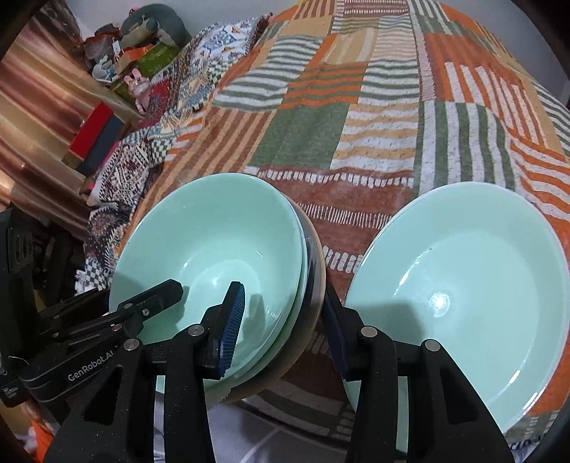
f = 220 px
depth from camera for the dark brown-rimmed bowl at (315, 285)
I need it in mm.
In this image, the depth of the dark brown-rimmed bowl at (315, 285) is roughly 106 mm.
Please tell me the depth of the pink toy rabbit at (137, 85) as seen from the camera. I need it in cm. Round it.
The range from the camera to the pink toy rabbit at (137, 85) is 57 cm.
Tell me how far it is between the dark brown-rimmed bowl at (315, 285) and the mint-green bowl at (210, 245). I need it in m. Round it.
The 3D distance between the dark brown-rimmed bowl at (315, 285) and the mint-green bowl at (210, 245) comes to 0.11 m.
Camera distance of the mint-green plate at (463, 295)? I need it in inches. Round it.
The mint-green plate at (463, 295) appears at a camera distance of 4 in.
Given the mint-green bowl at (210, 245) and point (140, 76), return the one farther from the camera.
Of the mint-green bowl at (210, 245) and point (140, 76), the one farther from the camera is point (140, 76).
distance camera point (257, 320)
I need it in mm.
Point (257, 320) appears at a camera distance of 140 mm.
